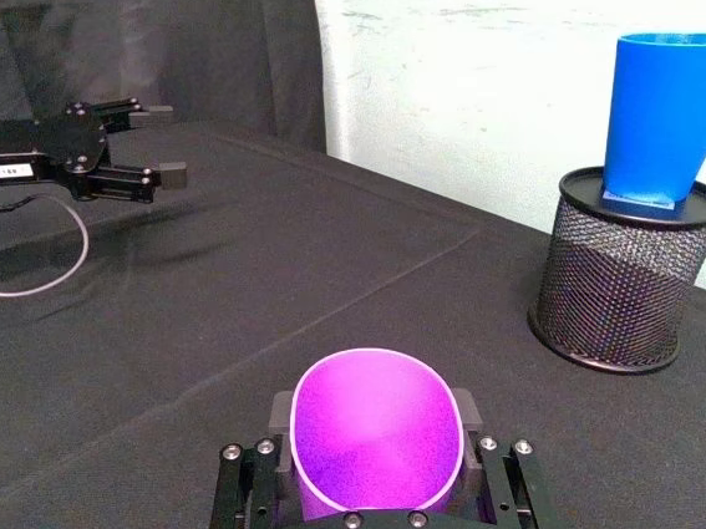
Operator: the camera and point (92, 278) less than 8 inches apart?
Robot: no
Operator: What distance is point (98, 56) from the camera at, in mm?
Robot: Somewhere near 722 millimetres.
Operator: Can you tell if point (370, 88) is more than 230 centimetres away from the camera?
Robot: no
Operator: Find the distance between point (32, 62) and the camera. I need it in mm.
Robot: Estimated at 668 millimetres.
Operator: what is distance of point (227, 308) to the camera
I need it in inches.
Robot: Point (227, 308) sits about 14.1 inches away.
